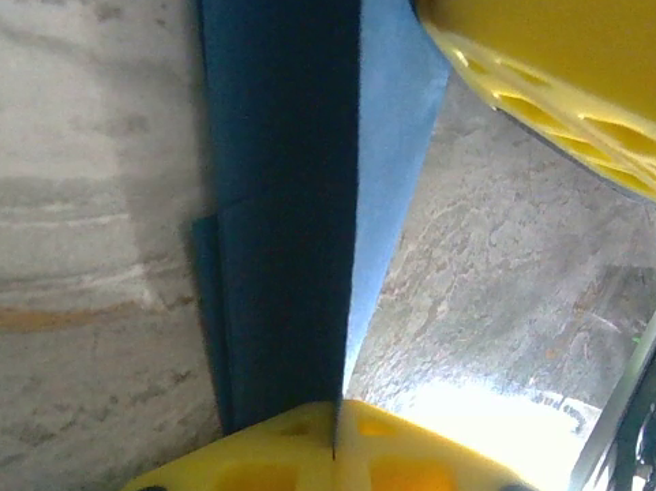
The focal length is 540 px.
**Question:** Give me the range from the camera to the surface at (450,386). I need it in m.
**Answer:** 0.137 m

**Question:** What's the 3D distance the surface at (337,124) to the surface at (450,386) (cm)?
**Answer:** 8.7 cm

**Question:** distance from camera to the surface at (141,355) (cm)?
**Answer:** 6.8 cm

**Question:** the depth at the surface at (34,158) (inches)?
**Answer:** 2.2 in

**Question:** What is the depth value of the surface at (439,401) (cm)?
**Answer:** 13.4 cm

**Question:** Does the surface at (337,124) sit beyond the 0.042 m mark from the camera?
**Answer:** Yes

